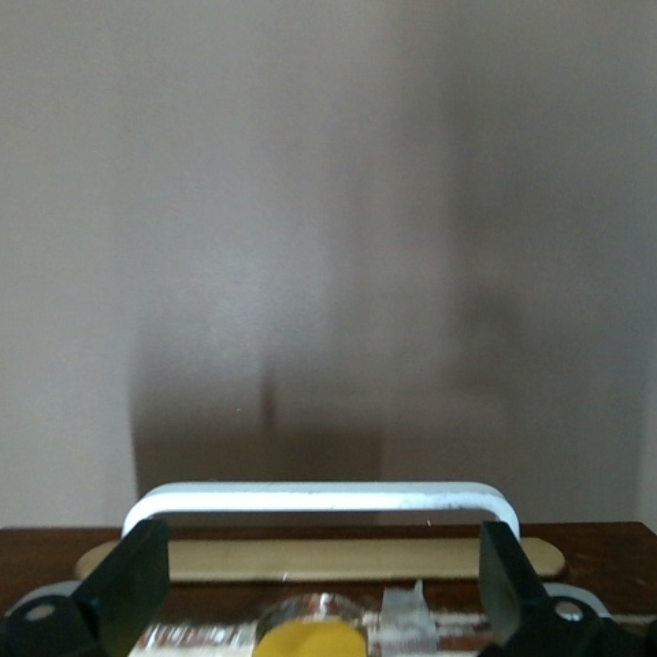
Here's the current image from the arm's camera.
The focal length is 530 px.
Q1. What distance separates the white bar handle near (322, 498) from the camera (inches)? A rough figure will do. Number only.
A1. 9

